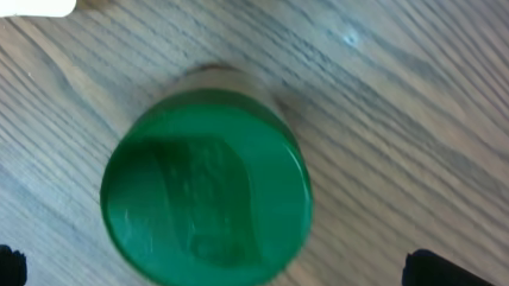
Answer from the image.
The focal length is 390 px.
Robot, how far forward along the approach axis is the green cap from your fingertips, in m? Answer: 0.023 m
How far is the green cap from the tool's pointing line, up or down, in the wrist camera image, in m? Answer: up: 0.006 m
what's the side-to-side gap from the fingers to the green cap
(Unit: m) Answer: left: 0.004 m
